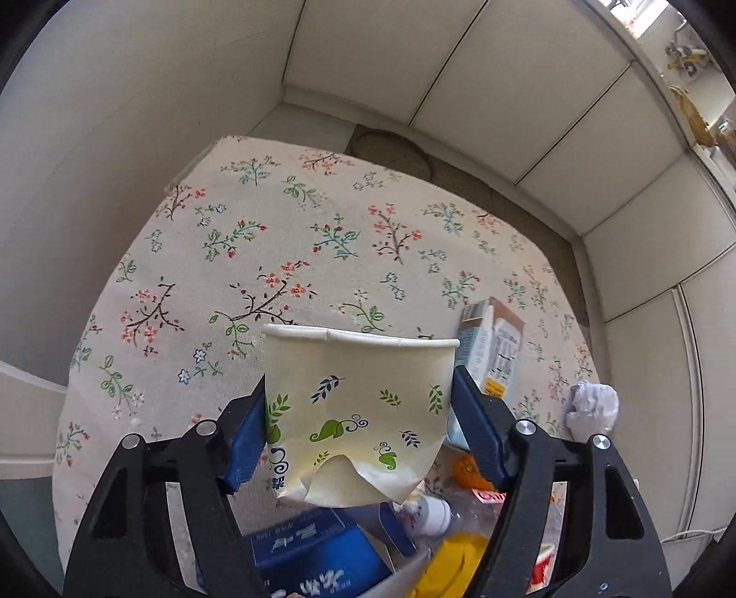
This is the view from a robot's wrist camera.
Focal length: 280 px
Say which is nearer to the lens: the surface at x=278, y=310 or the surface at x=291, y=84.
surface at x=278, y=310
What distance is the surface at x=185, y=250 from the camera at, in m?
0.182
Relative to the camera, is the surface at x=302, y=354 nearer than the surface at x=456, y=218?
Yes.
Let me know the depth of the surface at x=236, y=242. In m, please.
0.198
Camera distance of the surface at x=429, y=143, in m?
0.756
How far off is the surface at x=278, y=310 from the surface at x=456, y=218, in m?
0.204
